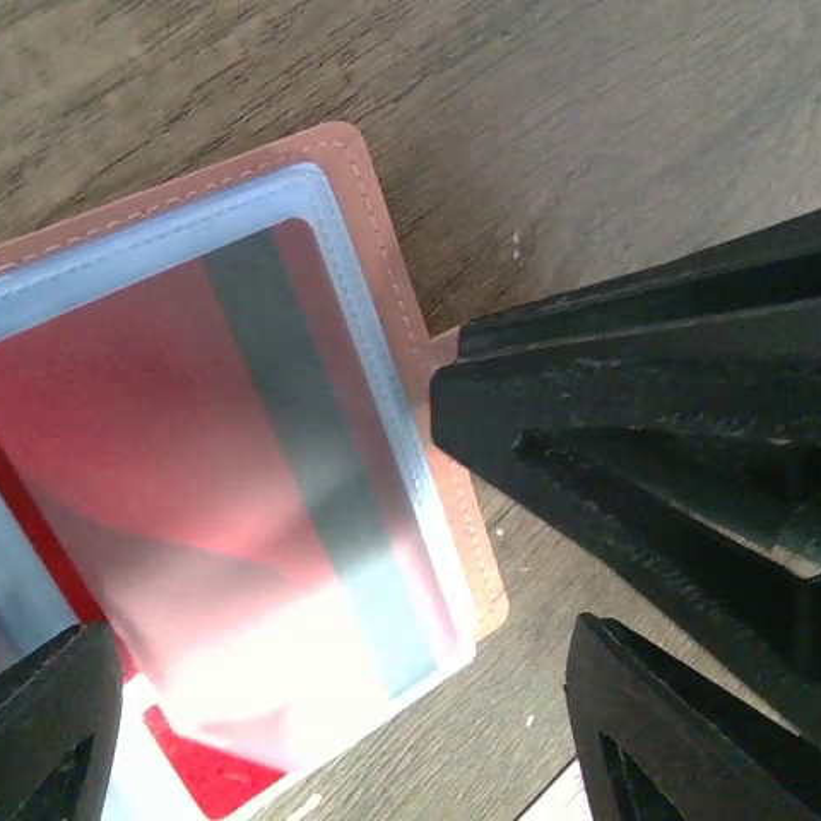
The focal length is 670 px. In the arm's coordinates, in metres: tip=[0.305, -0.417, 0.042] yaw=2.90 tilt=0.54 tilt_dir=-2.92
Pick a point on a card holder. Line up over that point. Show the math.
Card holder: pixel (149, 419)
Where the gripper would land: (299, 614)
Offset right in the image: about -0.022 m
Offset up in the image: about 0.035 m
Image right, in the arm's axes = (cos(yaw), sin(yaw)) = (cos(2.90), sin(2.90)) = (-0.971, 0.239)
Image up, in the arm's axes = (-sin(yaw), cos(yaw)) = (-0.239, -0.971)
Move = offset right * image right + offset up * image up = -0.022 * (-0.971, 0.239) + 0.035 * (-0.239, -0.971) = (0.013, -0.039) m
Goal = tip + move = (0.305, -0.417) + (0.013, -0.039) = (0.318, -0.456) m
Distance to move = sqrt(0.013^2 + (-0.039)^2) = 0.041 m
Lined up to begin with (within 0.02 m)? 0.041 >= 0.02, so no
